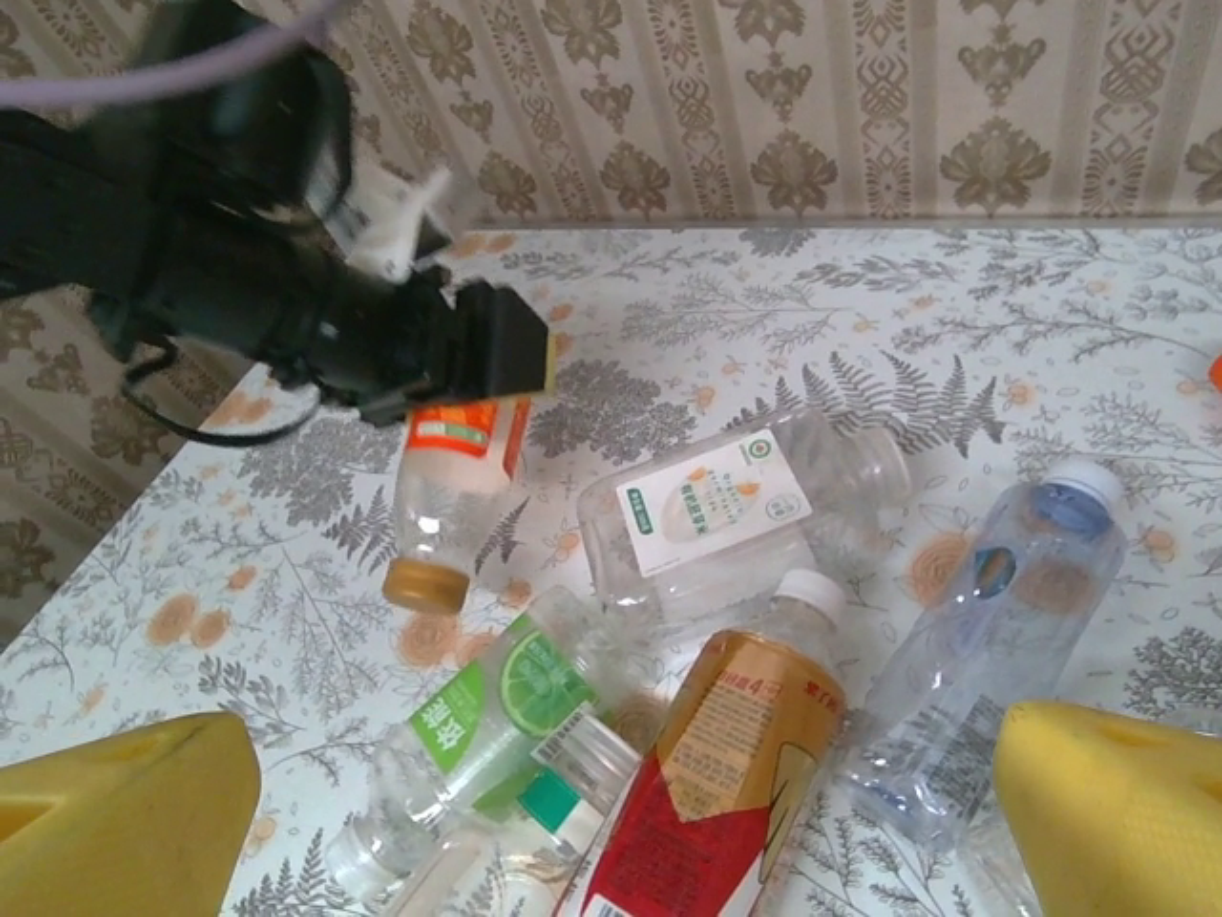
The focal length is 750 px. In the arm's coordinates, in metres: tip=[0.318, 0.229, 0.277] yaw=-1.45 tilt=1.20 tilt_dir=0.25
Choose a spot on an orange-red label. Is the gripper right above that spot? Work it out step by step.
Orange-red label: at (464, 428)
Going straight down, the gripper lands: below the image
Error right in the image ≈ -0.125 m
Error up in the image ≈ 0.224 m
Image right, in the arm's axes = (cos(yaw), sin(yaw)) = (cos(-1.45), sin(-1.45)) = (0.121, -0.993)
Image up, in the arm's axes = (-sin(yaw), cos(yaw)) = (0.993, 0.121)
Move = error right × image right + error up × image up = -0.125 × (0.121, -0.993) + 0.224 × (0.993, 0.121) = (0.207, 0.151) m
Goal = tip + move = (0.318, 0.229) + (0.207, 0.151) = (0.525, 0.380) m
Length of the move = √(0.207² + 0.151²) = 0.256 m
Lined up (within 0.02 m)? 0.256 ≥ 0.02, so no
